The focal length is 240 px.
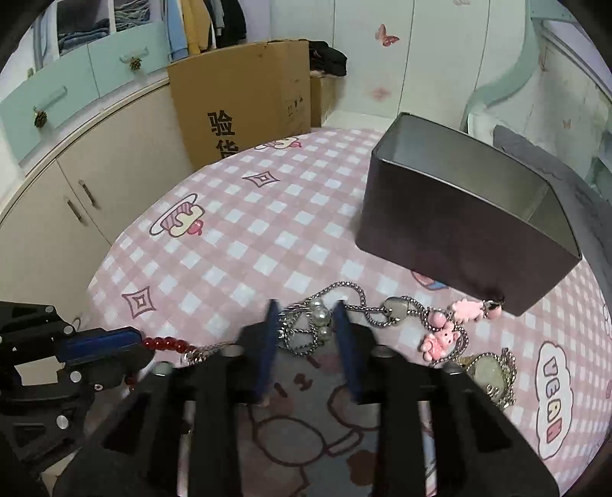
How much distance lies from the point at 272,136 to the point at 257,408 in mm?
756

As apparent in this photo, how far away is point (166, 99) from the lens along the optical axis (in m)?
0.64

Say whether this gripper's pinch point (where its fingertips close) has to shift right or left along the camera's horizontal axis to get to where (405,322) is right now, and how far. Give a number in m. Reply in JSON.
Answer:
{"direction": "right", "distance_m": 0.055}

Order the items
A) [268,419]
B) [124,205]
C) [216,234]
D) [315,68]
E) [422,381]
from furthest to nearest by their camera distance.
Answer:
1. [315,68]
2. [124,205]
3. [216,234]
4. [268,419]
5. [422,381]

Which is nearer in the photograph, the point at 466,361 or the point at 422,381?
the point at 422,381

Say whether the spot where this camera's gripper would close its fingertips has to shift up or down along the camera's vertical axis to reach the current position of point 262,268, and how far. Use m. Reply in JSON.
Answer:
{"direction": "up", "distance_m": 0.025}

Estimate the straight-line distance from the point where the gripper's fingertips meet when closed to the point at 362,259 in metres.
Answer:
0.05

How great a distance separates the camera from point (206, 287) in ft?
0.44

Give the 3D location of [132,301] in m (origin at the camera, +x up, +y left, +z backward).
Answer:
(-0.035, 0.117, -0.126)

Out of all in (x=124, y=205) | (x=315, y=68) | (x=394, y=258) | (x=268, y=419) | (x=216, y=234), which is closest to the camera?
(x=268, y=419)

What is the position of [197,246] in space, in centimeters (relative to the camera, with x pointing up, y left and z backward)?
(0.2, 7.6, -15.5)

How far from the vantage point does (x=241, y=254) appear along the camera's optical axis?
15.0cm

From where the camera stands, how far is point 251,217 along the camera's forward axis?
0.562 feet

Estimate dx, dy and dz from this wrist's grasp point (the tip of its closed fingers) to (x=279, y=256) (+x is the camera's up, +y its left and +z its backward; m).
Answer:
(0.032, 0.017, -0.020)

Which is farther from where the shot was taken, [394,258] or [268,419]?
[394,258]

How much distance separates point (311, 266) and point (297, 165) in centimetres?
11.3

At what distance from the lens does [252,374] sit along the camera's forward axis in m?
0.07

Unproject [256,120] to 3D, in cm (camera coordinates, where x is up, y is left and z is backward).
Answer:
(41.1, 15.4, -66.4)

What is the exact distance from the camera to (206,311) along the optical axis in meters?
0.12

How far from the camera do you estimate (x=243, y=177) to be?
20.4cm

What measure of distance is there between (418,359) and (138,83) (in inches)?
41.98

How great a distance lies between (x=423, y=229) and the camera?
0.12m

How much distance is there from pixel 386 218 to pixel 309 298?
6.2cm

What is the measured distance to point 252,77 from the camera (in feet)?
1.78

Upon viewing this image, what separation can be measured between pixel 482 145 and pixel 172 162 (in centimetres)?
98.8

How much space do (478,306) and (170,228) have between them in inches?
8.90

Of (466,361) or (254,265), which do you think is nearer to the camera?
(466,361)
